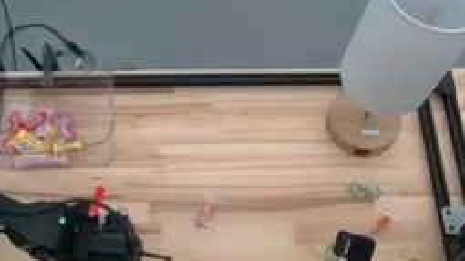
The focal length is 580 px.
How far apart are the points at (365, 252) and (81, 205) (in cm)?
46.6
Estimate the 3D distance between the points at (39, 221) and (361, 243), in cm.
42.1
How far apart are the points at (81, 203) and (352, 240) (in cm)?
45.3
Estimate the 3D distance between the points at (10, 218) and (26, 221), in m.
0.022
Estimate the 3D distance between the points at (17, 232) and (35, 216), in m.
0.031
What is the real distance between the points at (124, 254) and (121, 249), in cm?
1.1
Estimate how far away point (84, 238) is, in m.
0.811
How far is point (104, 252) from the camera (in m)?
0.815
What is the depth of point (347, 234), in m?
0.744
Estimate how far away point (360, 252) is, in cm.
74.9
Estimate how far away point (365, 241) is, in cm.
75.0
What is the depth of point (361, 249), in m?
0.750
